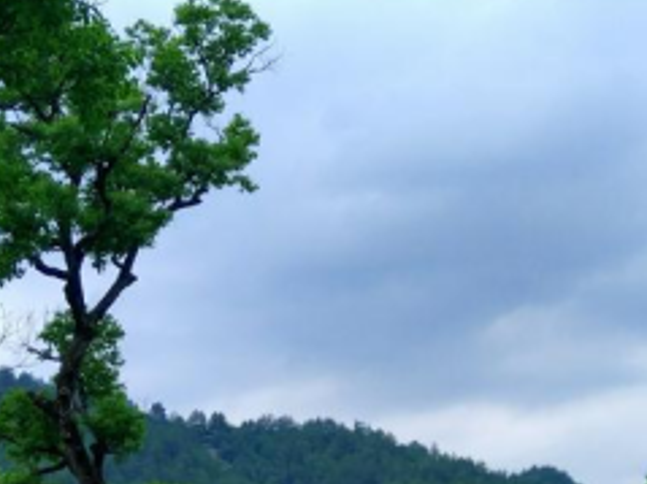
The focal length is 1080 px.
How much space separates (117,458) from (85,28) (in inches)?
590

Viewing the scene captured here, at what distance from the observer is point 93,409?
82.3 ft

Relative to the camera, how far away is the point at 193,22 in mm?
24386

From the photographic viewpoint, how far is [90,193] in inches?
947

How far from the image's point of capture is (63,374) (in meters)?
23.0

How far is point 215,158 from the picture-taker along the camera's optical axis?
24.4 meters

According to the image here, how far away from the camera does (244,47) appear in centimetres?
2469

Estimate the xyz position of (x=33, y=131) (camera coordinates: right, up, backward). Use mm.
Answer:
(-5805, 2165, -22845)

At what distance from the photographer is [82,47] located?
1361 cm

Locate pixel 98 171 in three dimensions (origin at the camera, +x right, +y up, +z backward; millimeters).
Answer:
(-4745, 1427, -23907)

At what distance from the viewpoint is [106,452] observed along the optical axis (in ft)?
80.6

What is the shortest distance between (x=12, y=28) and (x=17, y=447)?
16.7m

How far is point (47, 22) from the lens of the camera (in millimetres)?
12395

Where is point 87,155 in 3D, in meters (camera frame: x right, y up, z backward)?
(-4.87, 1.73, -23.45)
